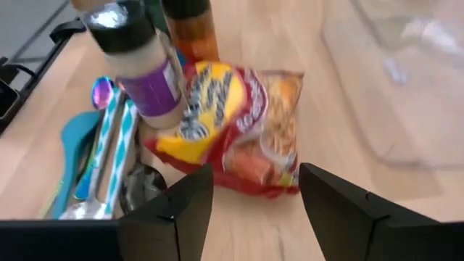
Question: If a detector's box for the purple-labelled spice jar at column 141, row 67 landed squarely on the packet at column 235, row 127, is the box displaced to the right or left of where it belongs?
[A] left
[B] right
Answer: [B]

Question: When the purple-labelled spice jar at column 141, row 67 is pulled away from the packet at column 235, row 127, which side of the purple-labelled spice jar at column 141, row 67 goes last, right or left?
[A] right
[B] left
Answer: [A]

